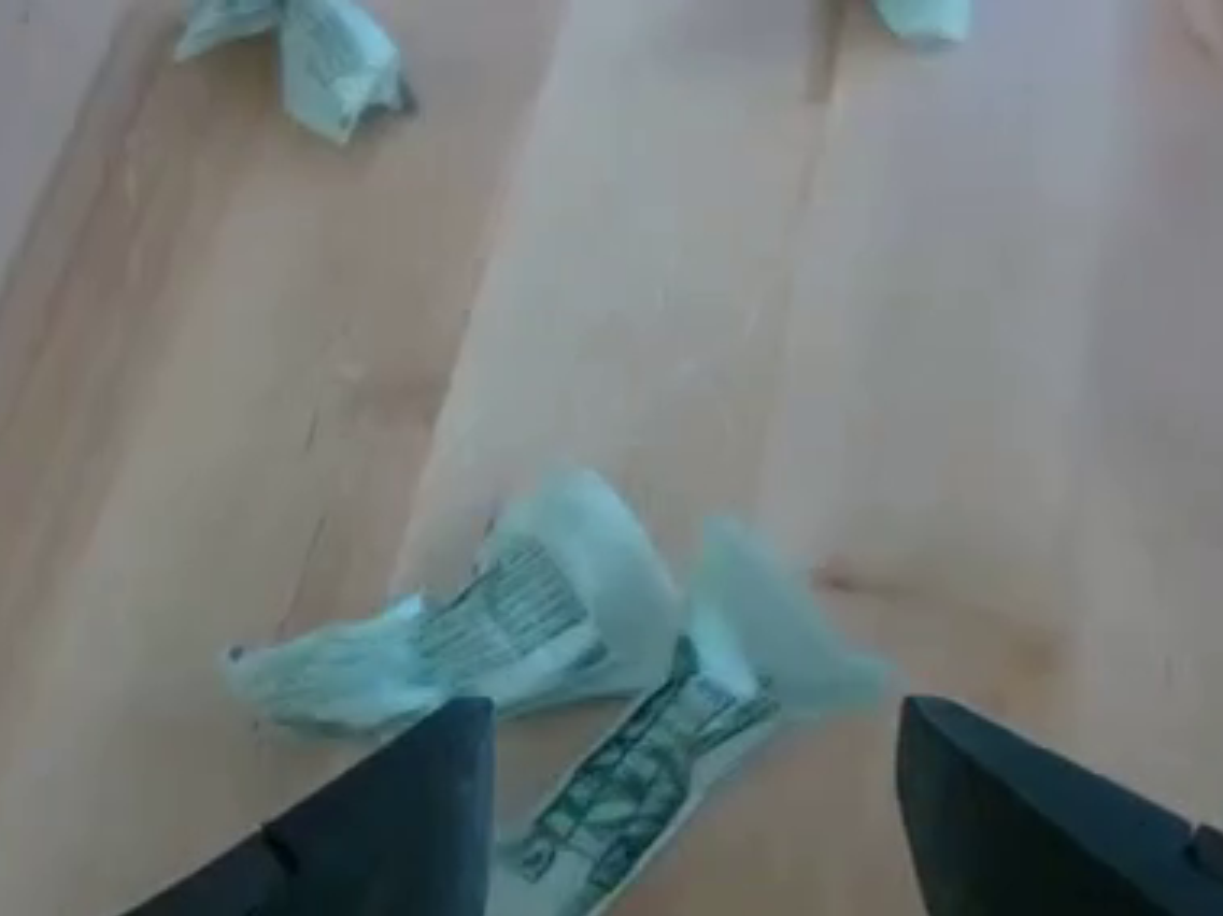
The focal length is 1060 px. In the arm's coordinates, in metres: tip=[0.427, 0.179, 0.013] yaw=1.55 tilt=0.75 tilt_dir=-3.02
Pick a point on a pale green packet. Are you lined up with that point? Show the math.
Pale green packet: at (550, 633)
Spot straight below the gripper: (728, 777)
Error right in the picture: about -0.021 m
Error up in the picture: about 0.018 m
Picture right, in the arm's axes = (cos(yaw), sin(yaw)) = (cos(1.55), sin(1.55)) = (0.021, 1.000)
Picture up, in the arm's axes = (-sin(yaw), cos(yaw)) = (-1.000, 0.021)
Move = error right * picture right + error up * picture up = -0.021 * (0.021, 1.000) + 0.018 * (-1.000, 0.021) = (-0.018, -0.021) m
Target = tip + move = (0.427, 0.179) + (-0.018, -0.021) = (0.409, 0.158) m
Distance to move = sqrt((-0.018)^2 + (-0.021)^2) = 0.028 m
Lined up (within 0.02 m)? 0.028 >= 0.02, so no
